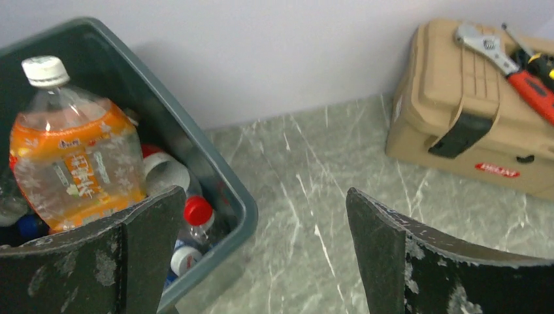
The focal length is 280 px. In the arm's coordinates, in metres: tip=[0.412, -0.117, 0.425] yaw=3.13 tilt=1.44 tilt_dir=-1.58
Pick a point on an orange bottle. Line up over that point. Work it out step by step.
Orange bottle: at (76, 155)
Going straight down, the gripper lands at: (266, 288)
Error right in the picture: about -0.202 m
Error up in the picture: about 0.091 m
Picture right, in the arm's axes = (cos(yaw), sin(yaw)) = (cos(3.13), sin(3.13)) = (-1.000, 0.012)
Picture up, in the arm's axes = (-sin(yaw), cos(yaw)) = (-0.012, -1.000)
Move = error right * picture right + error up * picture up = -0.202 * (-1.000, 0.012) + 0.091 * (-0.012, -1.000) = (0.201, -0.093) m
New position = tip + move = (0.412, -0.117) + (0.201, -0.093) = (0.613, -0.210) m
Length of the move = sqrt(0.201^2 + (-0.093)^2) = 0.221 m
Lined up to begin with (within 0.02 m)? 0.221 >= 0.02, so no
